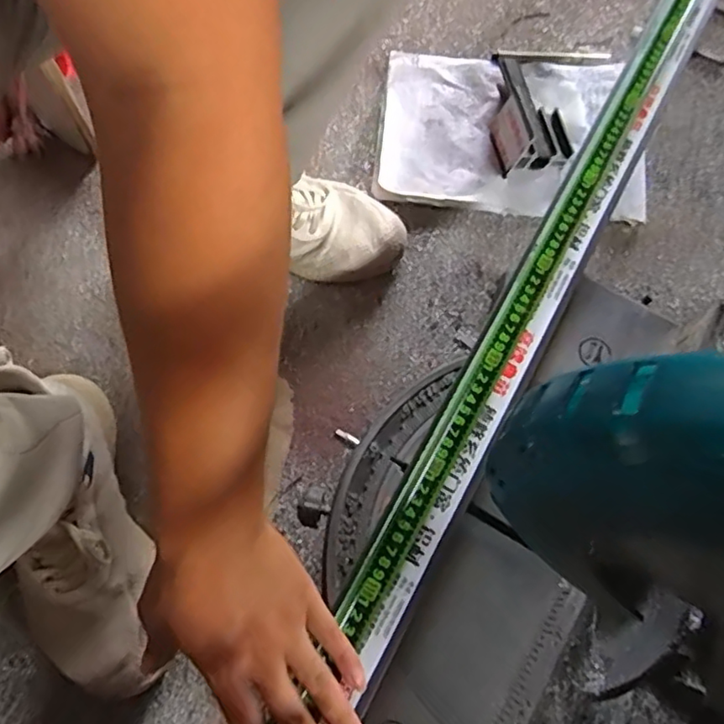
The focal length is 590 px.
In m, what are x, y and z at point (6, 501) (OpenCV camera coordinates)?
(-0.216, 0.084, 0.361)

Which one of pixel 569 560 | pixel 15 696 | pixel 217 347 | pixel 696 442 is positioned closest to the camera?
pixel 696 442

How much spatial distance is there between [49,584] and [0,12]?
15.67 inches

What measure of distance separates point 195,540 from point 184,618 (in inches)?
2.17

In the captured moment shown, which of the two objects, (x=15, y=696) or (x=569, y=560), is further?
(x=15, y=696)

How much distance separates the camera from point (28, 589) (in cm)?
48.3

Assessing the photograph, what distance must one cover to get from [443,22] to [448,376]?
50.1 centimetres

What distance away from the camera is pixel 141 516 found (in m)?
0.542

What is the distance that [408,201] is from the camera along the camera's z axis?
0.644m

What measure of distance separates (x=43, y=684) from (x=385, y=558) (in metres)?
0.316

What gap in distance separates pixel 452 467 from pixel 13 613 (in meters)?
0.396

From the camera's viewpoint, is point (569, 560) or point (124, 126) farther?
point (569, 560)

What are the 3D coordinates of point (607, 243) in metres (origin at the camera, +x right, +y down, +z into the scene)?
(0.260, -0.125, 0.630)

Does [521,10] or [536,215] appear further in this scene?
[521,10]

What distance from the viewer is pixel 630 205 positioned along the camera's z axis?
62.5 centimetres

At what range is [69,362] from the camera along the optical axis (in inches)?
23.41

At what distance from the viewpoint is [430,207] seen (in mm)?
645

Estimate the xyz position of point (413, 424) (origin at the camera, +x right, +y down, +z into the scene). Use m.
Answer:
(0.042, 0.051, 0.487)

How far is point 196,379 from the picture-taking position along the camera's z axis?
277 millimetres

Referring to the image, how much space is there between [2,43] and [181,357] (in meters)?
0.229

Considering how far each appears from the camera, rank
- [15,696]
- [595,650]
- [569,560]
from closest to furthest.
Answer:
[569,560] → [595,650] → [15,696]

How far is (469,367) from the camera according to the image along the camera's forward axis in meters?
0.481

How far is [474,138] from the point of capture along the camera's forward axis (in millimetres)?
680
